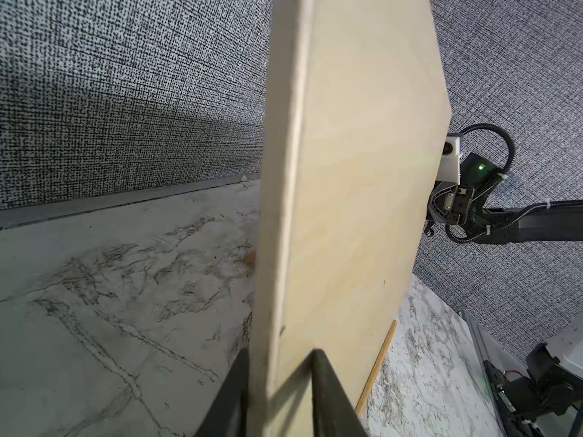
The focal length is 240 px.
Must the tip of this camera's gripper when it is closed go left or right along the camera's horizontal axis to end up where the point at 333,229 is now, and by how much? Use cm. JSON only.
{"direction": "right", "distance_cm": 2.0}

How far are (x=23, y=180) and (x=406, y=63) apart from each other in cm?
37.0

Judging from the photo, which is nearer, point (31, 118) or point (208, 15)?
point (31, 118)

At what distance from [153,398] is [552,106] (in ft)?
3.194

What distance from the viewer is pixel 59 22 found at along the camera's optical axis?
0.204 meters

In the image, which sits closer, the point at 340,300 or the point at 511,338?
the point at 340,300

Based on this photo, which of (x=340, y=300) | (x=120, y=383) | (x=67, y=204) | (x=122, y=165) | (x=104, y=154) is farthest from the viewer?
(x=122, y=165)

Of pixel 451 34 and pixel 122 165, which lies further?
pixel 451 34

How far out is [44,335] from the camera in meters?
0.186

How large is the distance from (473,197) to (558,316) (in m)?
0.582

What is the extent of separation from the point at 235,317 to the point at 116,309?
0.132 m

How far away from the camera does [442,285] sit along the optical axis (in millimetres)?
834

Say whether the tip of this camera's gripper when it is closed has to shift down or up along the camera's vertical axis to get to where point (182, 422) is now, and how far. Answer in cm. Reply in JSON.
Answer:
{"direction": "down", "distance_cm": 11.4}

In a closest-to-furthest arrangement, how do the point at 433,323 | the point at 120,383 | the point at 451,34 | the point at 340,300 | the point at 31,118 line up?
the point at 340,300
the point at 120,383
the point at 31,118
the point at 433,323
the point at 451,34

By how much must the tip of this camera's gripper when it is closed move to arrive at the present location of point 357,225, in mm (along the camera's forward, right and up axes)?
(13, 35, 49)

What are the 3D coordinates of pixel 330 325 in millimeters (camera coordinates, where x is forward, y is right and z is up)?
(103, 16, -42)

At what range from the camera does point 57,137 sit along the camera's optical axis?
9.97 inches

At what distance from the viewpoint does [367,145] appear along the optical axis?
0.306ft

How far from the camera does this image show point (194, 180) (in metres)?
0.476

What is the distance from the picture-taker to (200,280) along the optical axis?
1.025 ft

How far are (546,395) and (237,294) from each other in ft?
2.047

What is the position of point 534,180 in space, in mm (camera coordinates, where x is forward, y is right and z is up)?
(697, 645, 96)

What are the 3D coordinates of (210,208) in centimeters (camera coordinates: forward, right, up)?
(42.6, -14.5, 1.6)

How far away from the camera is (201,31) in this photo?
1.029 ft

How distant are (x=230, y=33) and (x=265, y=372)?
0.412 metres

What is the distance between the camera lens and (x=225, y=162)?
52.9 centimetres

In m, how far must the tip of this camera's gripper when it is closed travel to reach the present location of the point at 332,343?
0.030
